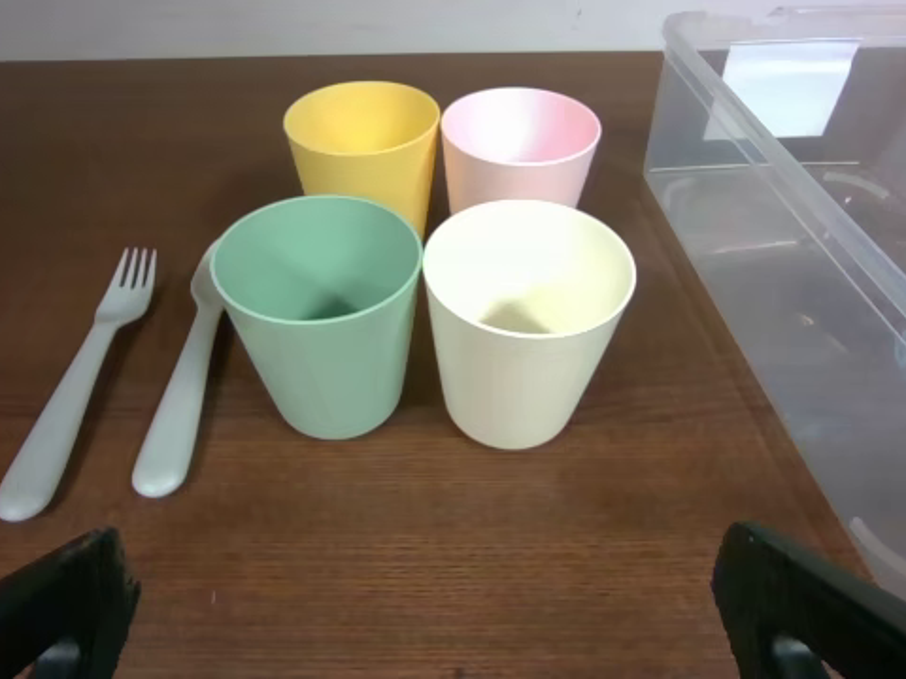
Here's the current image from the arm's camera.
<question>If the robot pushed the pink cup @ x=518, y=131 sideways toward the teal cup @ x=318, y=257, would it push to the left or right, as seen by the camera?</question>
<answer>Left.</answer>
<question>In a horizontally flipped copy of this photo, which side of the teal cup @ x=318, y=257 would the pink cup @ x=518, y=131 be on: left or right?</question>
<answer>Left.</answer>
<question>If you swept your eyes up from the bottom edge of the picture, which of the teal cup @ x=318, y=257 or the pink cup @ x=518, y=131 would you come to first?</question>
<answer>The teal cup.</answer>
